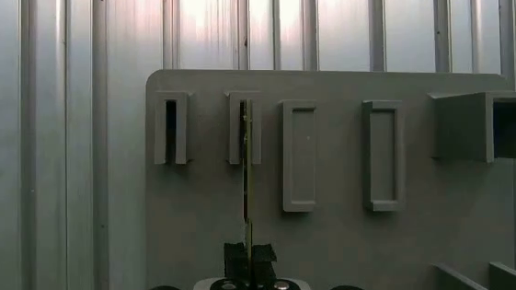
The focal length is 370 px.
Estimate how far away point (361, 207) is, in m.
0.201
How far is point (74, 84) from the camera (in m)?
0.205
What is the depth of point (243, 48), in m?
0.210
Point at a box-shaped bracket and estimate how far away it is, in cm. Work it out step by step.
Position in the image: (477, 123)
Edges: (476, 93), (477, 160)
Apparent size = √((477 − 476)² + (160 − 93)²) = 67 px
Real size ≈ 3.2 cm
Depth = focal length × real size / apparent size = 370 × 3.2 / 67 = 17.7 cm
